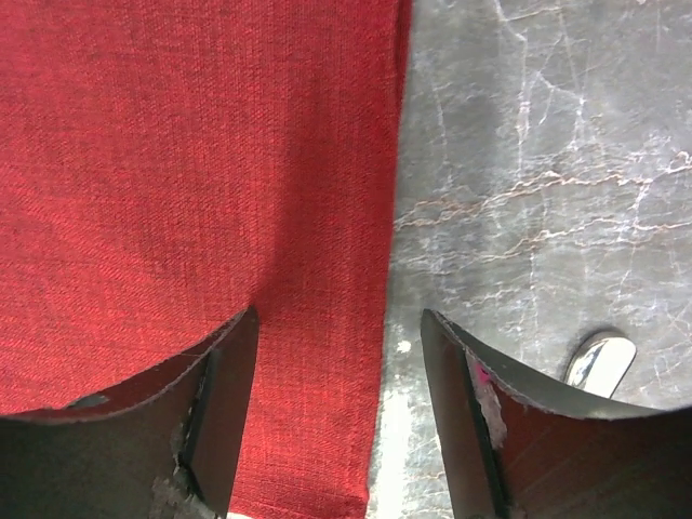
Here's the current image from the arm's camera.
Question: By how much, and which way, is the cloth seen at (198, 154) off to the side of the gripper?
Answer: left by 43mm

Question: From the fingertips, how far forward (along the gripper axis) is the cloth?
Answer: 30mm

